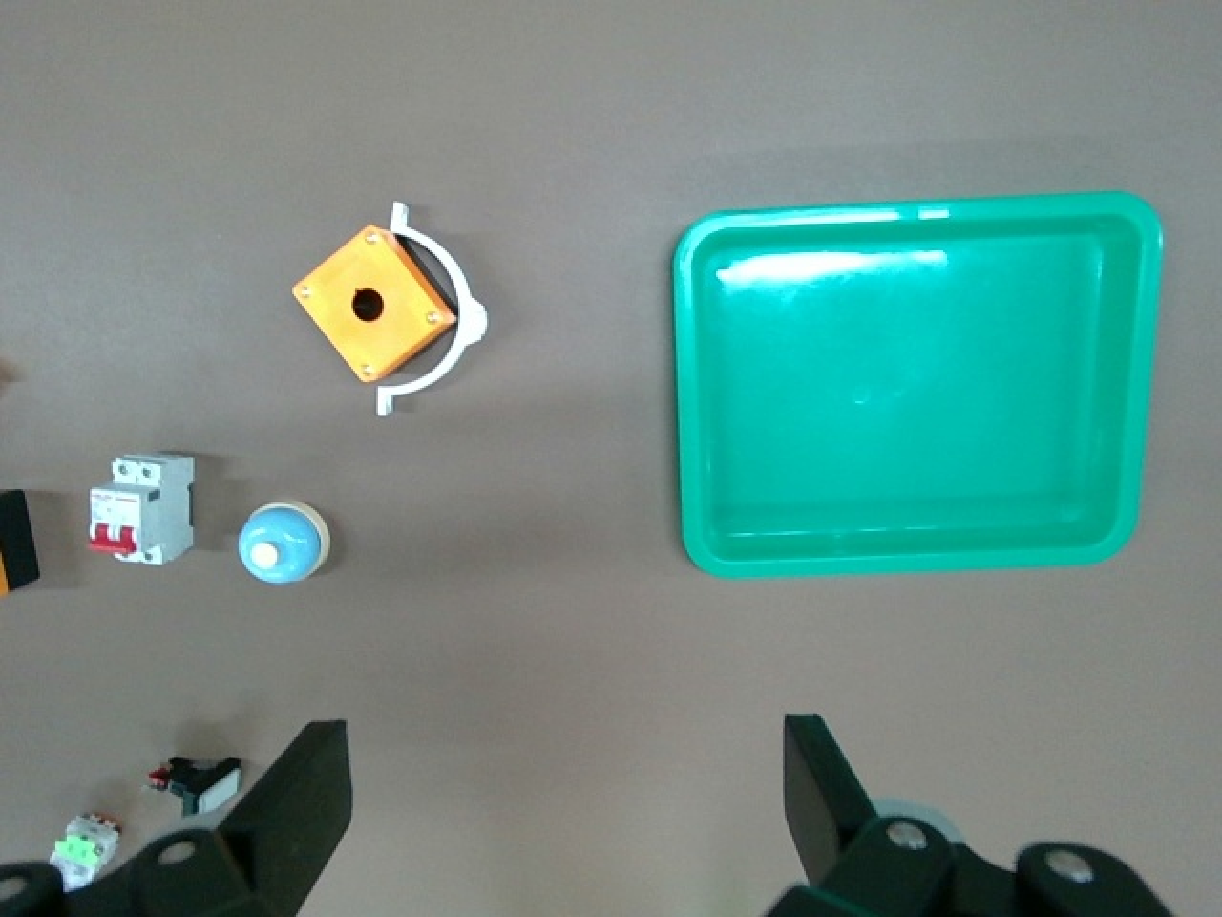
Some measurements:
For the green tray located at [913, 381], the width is 33.5 centimeters.
